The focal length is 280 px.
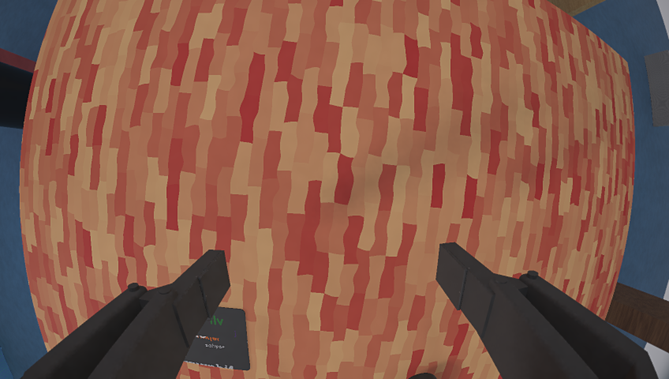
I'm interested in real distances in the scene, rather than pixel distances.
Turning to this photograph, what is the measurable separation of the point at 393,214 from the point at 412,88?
8.2 centimetres

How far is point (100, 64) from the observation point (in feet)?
0.472

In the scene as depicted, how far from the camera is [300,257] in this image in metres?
0.169

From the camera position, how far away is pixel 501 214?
183 mm

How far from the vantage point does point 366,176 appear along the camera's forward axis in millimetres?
170

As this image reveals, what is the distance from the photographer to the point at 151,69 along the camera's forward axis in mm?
150

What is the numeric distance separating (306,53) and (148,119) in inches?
4.40

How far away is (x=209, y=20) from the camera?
152 mm

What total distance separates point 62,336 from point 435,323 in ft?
1.108

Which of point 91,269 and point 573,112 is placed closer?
point 91,269

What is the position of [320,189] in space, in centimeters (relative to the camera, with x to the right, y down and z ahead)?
(-0.8, 0.0, 16.8)

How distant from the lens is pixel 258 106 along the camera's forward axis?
0.527 ft

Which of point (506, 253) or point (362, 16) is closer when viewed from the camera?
point (362, 16)

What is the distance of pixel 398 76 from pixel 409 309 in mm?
157

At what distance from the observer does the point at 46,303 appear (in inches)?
5.77

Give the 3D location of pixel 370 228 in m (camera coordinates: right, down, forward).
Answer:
(0.022, 0.024, 0.173)
